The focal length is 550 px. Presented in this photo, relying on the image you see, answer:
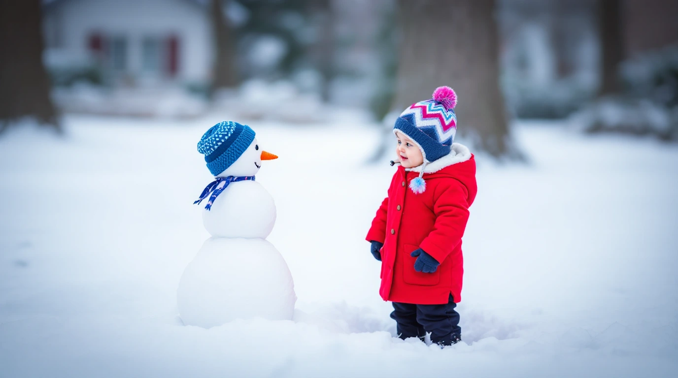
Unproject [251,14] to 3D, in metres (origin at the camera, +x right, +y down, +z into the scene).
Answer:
(-3.81, -7.62, 23.88)

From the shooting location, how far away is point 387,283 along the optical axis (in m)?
2.63

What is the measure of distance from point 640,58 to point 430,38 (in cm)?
1385

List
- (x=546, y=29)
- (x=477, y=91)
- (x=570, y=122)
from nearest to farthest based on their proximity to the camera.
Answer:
(x=477, y=91), (x=570, y=122), (x=546, y=29)

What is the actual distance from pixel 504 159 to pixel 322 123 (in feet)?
31.4

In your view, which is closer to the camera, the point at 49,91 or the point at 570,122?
the point at 49,91

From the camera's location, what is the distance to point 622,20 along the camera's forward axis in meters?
15.6

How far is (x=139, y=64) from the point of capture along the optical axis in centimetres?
2239

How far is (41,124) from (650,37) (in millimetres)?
25567

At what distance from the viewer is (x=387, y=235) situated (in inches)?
107

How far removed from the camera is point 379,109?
17.7 meters

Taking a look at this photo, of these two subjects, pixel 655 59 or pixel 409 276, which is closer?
pixel 409 276

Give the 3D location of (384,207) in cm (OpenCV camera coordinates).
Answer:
(24, 10, 288)

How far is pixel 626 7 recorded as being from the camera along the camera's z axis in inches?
965

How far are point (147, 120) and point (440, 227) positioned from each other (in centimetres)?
1533

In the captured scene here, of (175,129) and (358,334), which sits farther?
(175,129)

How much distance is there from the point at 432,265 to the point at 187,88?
2038 centimetres

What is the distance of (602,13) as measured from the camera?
15.3 metres

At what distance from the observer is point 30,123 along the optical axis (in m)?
9.57

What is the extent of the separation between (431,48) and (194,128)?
8505 millimetres

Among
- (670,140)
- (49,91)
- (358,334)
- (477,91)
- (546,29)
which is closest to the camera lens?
(358,334)

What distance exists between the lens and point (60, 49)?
21.9 metres

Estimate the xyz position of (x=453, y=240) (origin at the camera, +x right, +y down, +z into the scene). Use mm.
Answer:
(504, 226, 2420)
